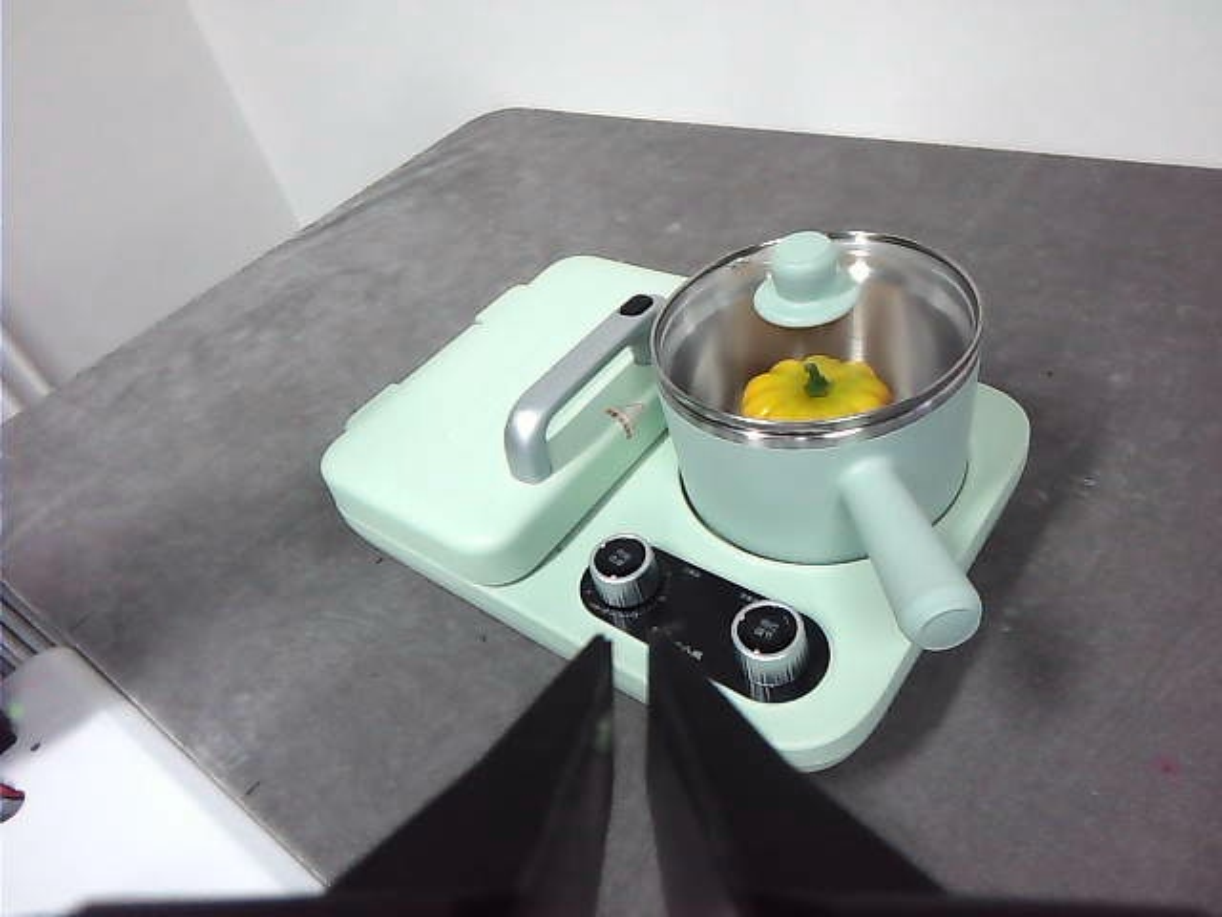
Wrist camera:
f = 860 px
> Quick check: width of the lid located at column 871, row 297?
Approx. 98 mm
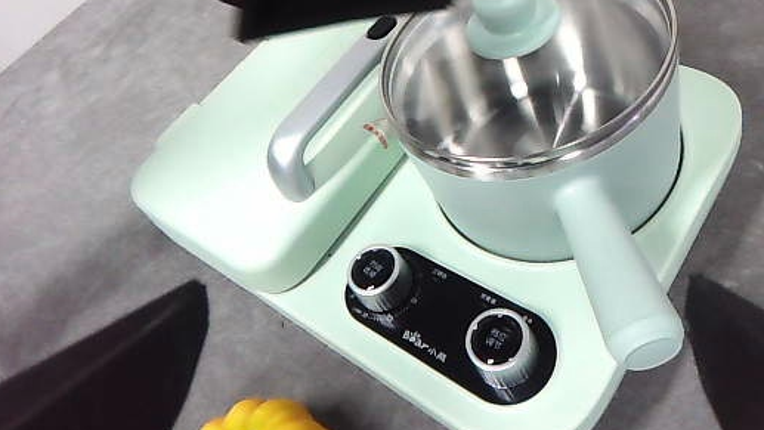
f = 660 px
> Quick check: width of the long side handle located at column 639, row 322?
Approx. 29 mm
